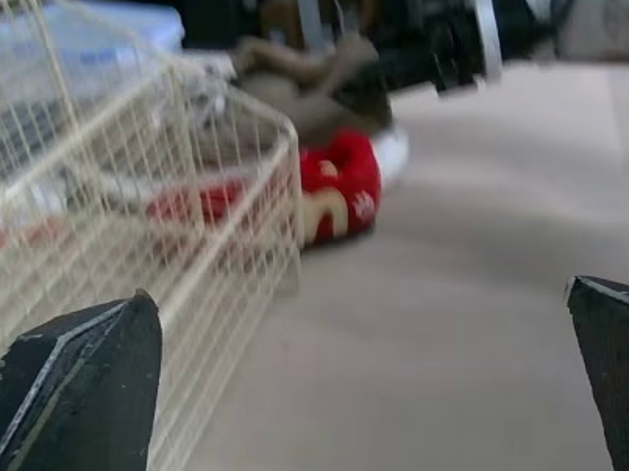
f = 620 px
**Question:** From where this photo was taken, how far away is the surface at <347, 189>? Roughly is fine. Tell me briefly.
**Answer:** The surface at <347, 189> is at a depth of 16 inches.

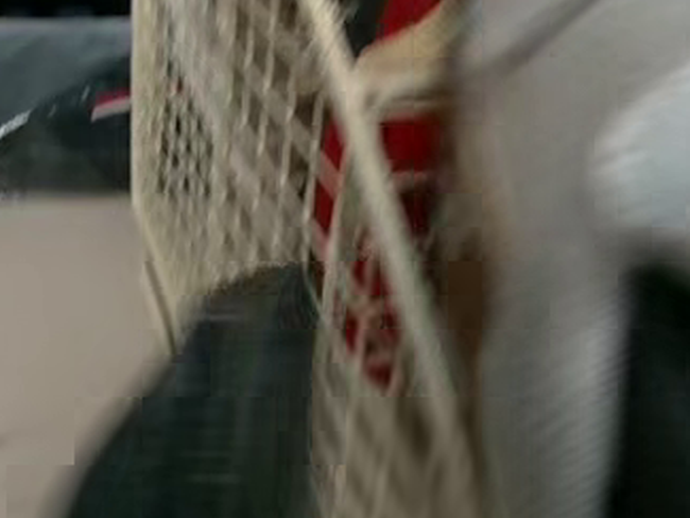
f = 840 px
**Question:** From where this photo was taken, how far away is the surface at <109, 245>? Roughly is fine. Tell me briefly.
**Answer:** The surface at <109, 245> is at a depth of 13 inches.

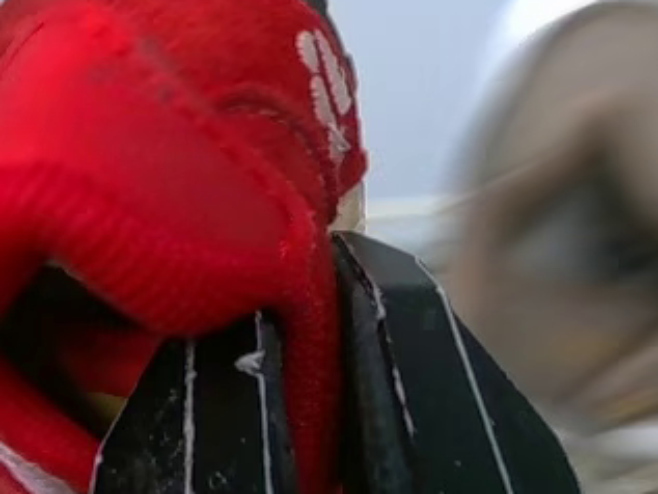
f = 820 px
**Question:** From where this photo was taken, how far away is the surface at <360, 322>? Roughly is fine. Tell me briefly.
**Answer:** The surface at <360, 322> is at a depth of 3 inches.

